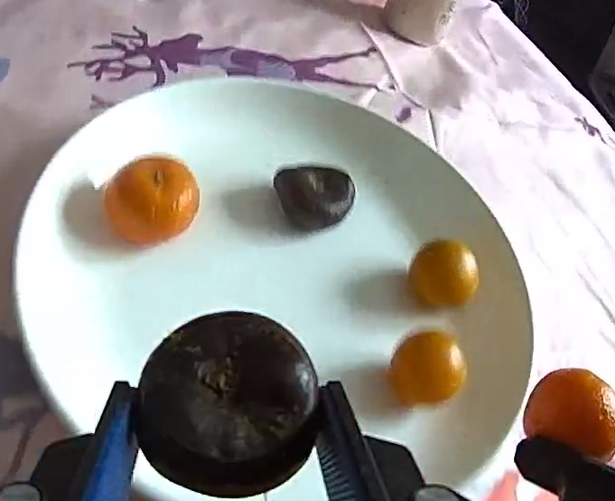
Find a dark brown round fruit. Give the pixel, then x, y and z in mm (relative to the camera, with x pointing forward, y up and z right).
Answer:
[228, 403], at (109, -31, -16)

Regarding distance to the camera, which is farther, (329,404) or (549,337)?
(549,337)

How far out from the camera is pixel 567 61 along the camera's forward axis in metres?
1.40

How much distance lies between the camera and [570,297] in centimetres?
33.6

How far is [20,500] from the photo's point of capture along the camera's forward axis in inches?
2.66

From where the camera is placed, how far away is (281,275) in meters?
0.28

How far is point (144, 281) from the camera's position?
0.825 feet

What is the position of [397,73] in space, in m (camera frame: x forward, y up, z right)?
(0.435, 0.143, 0.076)

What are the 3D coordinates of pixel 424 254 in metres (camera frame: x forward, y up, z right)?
(0.280, -0.002, 0.060)

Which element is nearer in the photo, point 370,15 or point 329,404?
point 329,404

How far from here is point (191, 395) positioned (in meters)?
0.11

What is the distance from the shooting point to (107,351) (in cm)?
22.2

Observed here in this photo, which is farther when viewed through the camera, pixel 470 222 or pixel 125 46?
pixel 125 46

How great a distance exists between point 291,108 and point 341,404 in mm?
248

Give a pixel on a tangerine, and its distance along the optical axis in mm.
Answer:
(151, 200), 242 mm

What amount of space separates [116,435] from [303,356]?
0.04 m

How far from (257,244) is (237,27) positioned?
0.22m

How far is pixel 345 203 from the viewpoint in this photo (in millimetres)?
295

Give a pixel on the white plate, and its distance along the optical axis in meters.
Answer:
(298, 268), 0.284 meters

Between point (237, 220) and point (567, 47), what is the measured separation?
1.44 meters
